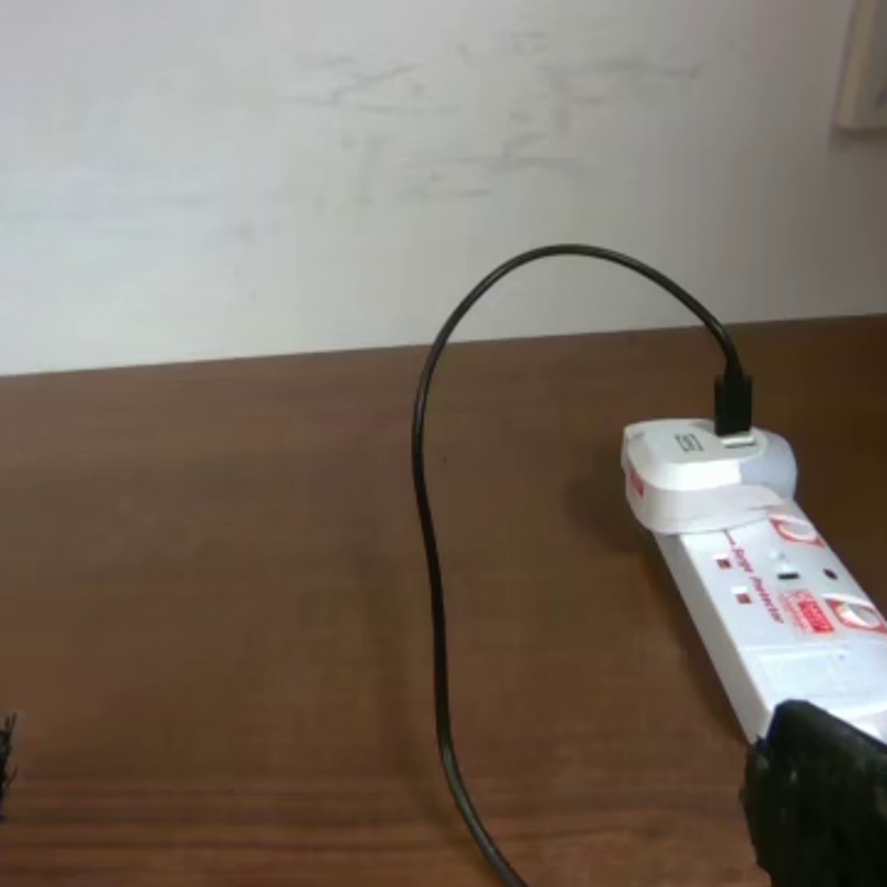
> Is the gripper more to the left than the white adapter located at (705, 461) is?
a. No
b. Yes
b.
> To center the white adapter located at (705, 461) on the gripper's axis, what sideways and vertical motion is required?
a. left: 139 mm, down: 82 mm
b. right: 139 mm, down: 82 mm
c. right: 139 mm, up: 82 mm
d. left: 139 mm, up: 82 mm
b.
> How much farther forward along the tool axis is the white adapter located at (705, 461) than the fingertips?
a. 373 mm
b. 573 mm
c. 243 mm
c.
